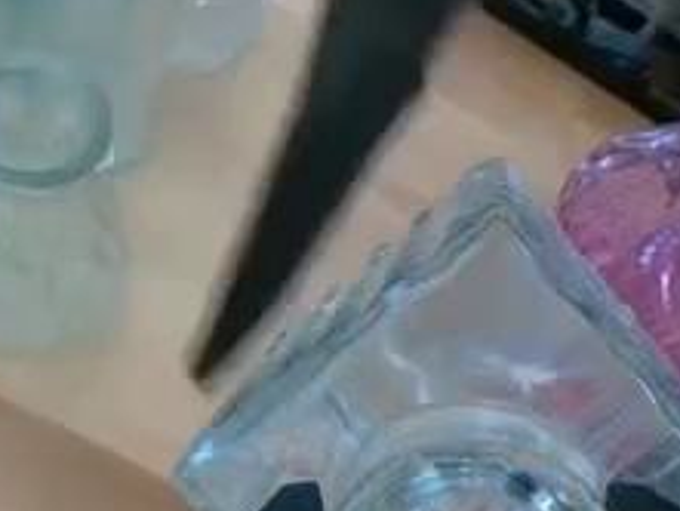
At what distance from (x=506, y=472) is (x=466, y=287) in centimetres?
2.4

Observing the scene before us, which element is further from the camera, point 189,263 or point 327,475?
point 189,263

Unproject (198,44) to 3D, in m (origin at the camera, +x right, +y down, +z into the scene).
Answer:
(-0.053, -0.078, 0.383)

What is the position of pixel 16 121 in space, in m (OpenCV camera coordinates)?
(-0.077, -0.031, 0.245)

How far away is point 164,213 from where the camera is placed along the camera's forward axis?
366mm

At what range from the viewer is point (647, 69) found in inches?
25.42

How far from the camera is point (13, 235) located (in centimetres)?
27.7

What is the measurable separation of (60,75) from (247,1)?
0.131 m

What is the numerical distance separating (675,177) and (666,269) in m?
0.060

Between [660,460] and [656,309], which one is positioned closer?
[660,460]

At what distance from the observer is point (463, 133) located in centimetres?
42.8

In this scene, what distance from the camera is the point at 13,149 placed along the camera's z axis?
0.242m

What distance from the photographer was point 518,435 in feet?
0.344

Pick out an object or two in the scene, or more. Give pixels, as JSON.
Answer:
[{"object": "clear square glass vase", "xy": [460, 447]}]

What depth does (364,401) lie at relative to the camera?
0.118 metres

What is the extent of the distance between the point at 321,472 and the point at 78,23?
20.2 cm

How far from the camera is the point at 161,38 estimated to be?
1.010 ft

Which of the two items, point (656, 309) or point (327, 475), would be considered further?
point (656, 309)
